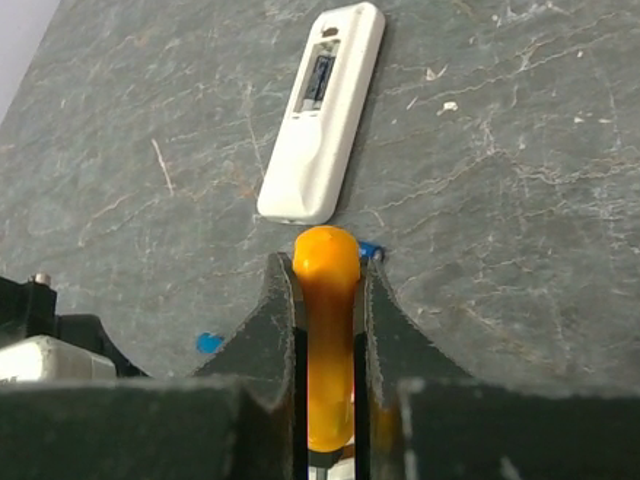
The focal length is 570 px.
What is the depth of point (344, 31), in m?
0.318
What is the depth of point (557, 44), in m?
0.258
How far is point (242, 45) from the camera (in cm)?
41.5
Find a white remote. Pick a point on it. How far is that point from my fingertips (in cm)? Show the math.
Where the fingertips would meet: at (332, 272), depth ≈ 14.9 cm
White remote: at (303, 178), depth ≈ 29.5 cm
Ahead = object depth − fingertip depth = 29.5 − 14.9 = 14.6 cm
Right of the fingertips ≈ -1.7 cm
Down from the fingertips ≈ -3.0 cm
Total distance = √(ahead² + right² + down²) = √(14.6² + (-1.7)² + (-3.0)²) = 15.0 cm
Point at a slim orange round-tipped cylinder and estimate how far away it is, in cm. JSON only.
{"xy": [325, 256], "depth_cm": 12.4}
